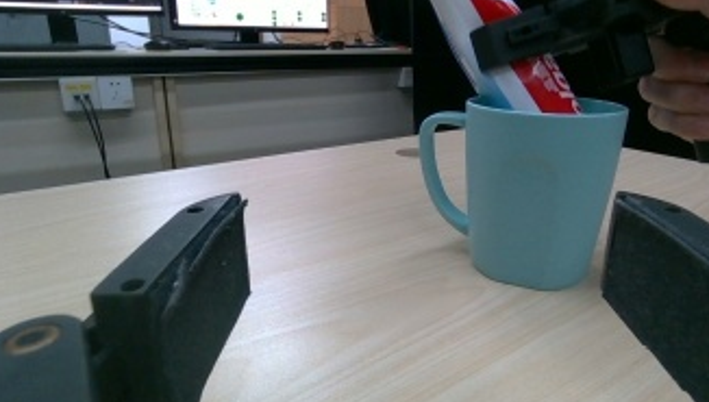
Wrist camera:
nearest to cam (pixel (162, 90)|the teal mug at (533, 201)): teal mug at (533, 201)
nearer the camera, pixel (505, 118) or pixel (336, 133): pixel (505, 118)
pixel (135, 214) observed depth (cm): 39
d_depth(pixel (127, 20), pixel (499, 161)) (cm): 141
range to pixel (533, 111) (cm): 25
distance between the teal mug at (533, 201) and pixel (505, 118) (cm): 5
